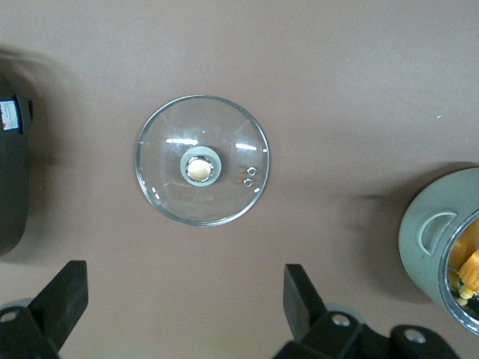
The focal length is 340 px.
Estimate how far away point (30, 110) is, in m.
0.595
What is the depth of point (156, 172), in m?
0.617
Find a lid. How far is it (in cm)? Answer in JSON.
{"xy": [203, 152], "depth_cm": 56.5}
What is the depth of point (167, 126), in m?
0.599
